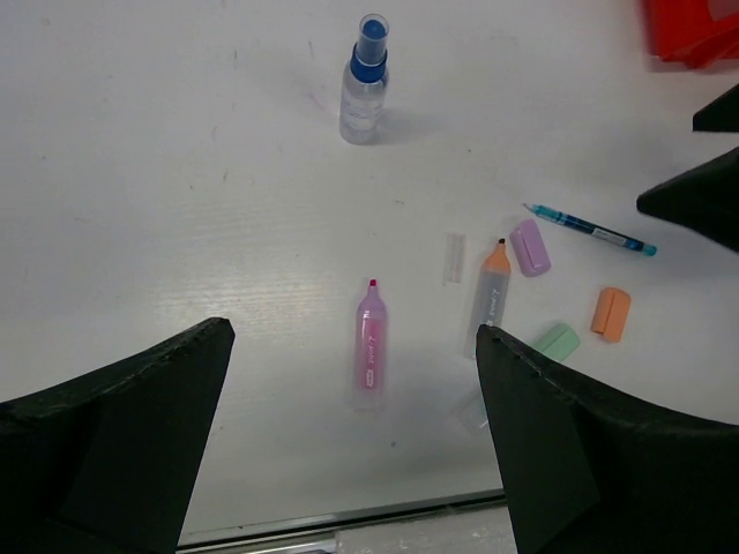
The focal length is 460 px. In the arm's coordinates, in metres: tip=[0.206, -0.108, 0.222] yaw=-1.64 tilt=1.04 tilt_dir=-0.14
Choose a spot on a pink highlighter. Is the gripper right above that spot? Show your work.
Pink highlighter: pixel (367, 387)
Going straight down, the gripper lands at: (328, 342)
Gap right in the image: about 0.031 m
Gap up in the image: about -0.034 m
Image right, in the arm's axes = (cos(yaw), sin(yaw)) = (cos(-1.64), sin(-1.64)) = (-0.069, -0.998)
Image up, in the arm's axes = (-sin(yaw), cos(yaw)) = (0.998, -0.069)
Move = gap right * image right + gap up * image up = 0.031 * (-0.069, -0.998) + (-0.034) * (0.998, -0.069) = (-0.036, -0.029) m
Goal = tip + move = (0.206, -0.108) + (-0.036, -0.029) = (0.170, -0.137) m
Length of the move = sqrt((-0.036)^2 + (-0.029)^2) = 0.046 m
Lined up (within 0.02 m)? 0.046 >= 0.02, so no
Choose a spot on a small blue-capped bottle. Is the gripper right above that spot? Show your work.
Small blue-capped bottle: pixel (365, 74)
Going straight down, the gripper lands at: (328, 342)
Gap right in the image: about 0.016 m
Gap up in the image: about 0.166 m
Image right, in the arm's axes = (cos(yaw), sin(yaw)) = (cos(-1.64), sin(-1.64)) = (-0.069, -0.998)
Image up, in the arm's axes = (-sin(yaw), cos(yaw)) = (0.998, -0.069)
Move = gap right * image right + gap up * image up = 0.016 * (-0.069, -0.998) + 0.166 * (0.998, -0.069) = (0.165, -0.027) m
Goal = tip + move = (0.206, -0.108) + (0.165, -0.027) = (0.371, -0.135) m
Length of the move = sqrt(0.165^2 + (-0.027)^2) = 0.167 m
Lined up (within 0.02 m)? 0.167 >= 0.02, so no
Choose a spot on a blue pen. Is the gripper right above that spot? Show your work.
Blue pen: pixel (543, 212)
Going straight down, the gripper lands at: (328, 342)
Gap right in the image: about 0.180 m
Gap up in the image: about 0.112 m
Image right, in the arm's axes = (cos(yaw), sin(yaw)) = (cos(-1.64), sin(-1.64)) = (-0.069, -0.998)
Image up, in the arm's axes = (-sin(yaw), cos(yaw)) = (0.998, -0.069)
Move = gap right * image right + gap up * image up = 0.180 * (-0.069, -0.998) + 0.112 * (0.998, -0.069) = (0.099, -0.187) m
Goal = tip + move = (0.206, -0.108) + (0.099, -0.187) = (0.305, -0.295) m
Length of the move = sqrt(0.099^2 + (-0.187)^2) = 0.212 m
Lined up (within 0.02 m)? 0.212 >= 0.02, so no
